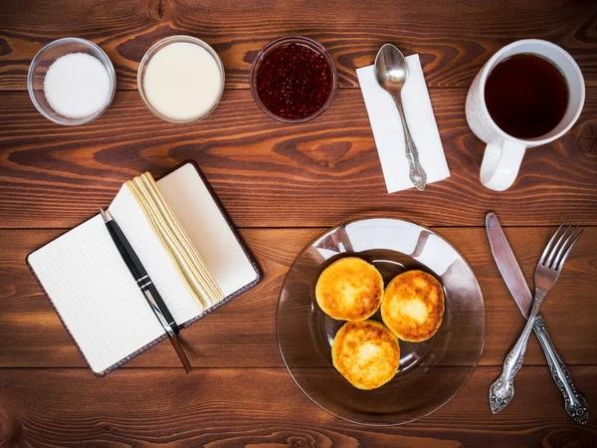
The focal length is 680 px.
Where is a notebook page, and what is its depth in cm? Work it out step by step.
Position in the image: (96, 295)
Edge pixels: (64, 235), (127, 354)
Apparent size = sqrt((127 - 64)^2 + (354 - 235)^2) = 135 px
Actual size: about 13.0 cm
Distance = focal length * actual size / apparent size = 680 * 13.0 / 135 = 65.5 cm
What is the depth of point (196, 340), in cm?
66.8
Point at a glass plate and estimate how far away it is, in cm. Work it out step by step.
Position in the image: (416, 359)
Edge pixels: (279, 310), (484, 336)
Apparent size = sqrt((484 - 279)^2 + (336 - 310)^2) = 207 px
Actual size: about 19.8 cm
Distance = focal length * actual size / apparent size = 680 * 19.8 / 207 = 65.0 cm
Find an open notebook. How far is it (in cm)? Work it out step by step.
Position in the image: (112, 286)
Edge pixels: (59, 316), (230, 224)
Apparent size = sqrt((230 - 59)^2 + (316 - 224)^2) = 194 px
Actual size: about 18.6 cm
Distance = focal length * actual size / apparent size = 680 * 18.6 / 194 = 65.2 cm
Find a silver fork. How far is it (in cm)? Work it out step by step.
Position in the image: (541, 289)
Edge pixels: (494, 412), (569, 225)
Apparent size = sqrt((569 - 494)^2 + (412 - 225)^2) = 201 px
Actual size: about 19.5 cm
Distance = focal length * actual size / apparent size = 680 * 19.5 / 201 = 66.0 cm
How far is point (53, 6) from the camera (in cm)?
65.3
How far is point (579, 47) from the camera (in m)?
0.650
